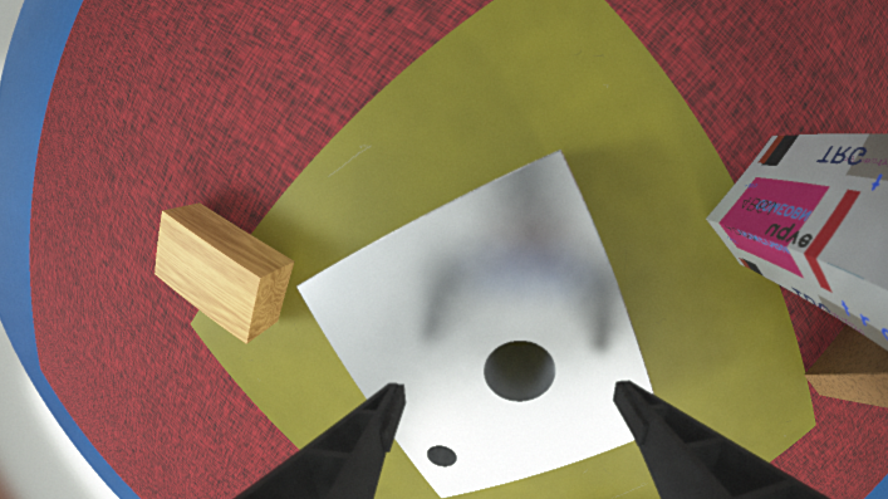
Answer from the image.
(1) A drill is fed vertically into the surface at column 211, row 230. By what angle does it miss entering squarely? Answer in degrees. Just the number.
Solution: 90
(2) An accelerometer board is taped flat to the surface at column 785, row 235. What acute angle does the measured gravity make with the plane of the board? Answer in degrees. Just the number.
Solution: 0
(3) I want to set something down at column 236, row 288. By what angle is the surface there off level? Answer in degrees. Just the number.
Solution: 0
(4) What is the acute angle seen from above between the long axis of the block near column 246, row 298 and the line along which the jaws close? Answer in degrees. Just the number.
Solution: 28
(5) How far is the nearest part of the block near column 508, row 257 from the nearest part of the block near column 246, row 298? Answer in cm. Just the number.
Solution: 3
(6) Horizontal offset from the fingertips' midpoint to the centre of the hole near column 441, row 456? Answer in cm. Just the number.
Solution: 6
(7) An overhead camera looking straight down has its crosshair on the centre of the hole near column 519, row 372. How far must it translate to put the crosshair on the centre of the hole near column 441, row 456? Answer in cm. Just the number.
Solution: 6
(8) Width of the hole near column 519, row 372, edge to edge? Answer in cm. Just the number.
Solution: 3
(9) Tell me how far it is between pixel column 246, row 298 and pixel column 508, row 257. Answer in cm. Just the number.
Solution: 14
